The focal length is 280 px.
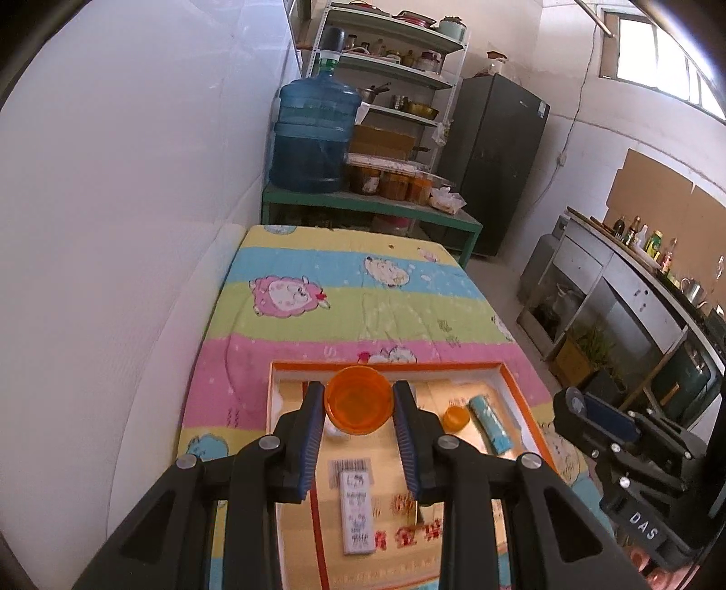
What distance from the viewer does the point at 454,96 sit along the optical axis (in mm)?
1506

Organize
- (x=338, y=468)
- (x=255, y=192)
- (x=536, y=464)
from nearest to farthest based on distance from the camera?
(x=536, y=464) → (x=338, y=468) → (x=255, y=192)

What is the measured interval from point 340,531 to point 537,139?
2368 mm

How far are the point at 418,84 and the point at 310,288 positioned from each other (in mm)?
2135

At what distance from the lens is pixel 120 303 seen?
0.138 meters

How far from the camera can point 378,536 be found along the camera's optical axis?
0.183 metres

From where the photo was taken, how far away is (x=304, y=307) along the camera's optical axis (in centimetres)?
40.2

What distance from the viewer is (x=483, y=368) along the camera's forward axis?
1.126 ft

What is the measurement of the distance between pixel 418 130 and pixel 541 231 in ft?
4.107

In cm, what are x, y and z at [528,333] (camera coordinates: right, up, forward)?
(97.9, -9.7, 140.8)

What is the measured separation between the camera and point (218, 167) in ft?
1.028

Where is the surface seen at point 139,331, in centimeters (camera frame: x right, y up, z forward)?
(-17.1, -1.2, 16.7)

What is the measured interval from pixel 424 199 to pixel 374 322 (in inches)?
29.69

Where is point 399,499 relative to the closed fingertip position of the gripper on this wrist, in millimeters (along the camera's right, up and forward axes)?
(37, -131, 82)

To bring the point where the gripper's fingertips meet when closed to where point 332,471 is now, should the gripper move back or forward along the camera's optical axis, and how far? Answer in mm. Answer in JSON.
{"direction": "forward", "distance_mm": 92}

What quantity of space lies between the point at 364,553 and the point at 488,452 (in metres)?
0.174

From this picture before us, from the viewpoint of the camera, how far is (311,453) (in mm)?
85

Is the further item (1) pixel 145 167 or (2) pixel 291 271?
(2) pixel 291 271

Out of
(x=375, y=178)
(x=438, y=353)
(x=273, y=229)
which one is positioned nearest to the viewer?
(x=438, y=353)

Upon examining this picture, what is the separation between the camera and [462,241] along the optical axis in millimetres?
2038

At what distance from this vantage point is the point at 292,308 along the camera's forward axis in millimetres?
394

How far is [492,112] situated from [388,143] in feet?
3.853

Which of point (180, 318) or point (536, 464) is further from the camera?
point (180, 318)

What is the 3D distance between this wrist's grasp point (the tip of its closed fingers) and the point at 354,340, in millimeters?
238

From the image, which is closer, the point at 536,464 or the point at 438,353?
the point at 536,464

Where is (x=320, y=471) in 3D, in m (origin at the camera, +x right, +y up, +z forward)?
(-0.035, -0.138, 0.220)

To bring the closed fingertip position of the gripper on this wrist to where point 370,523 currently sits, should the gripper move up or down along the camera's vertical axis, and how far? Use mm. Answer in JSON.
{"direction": "down", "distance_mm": 135}
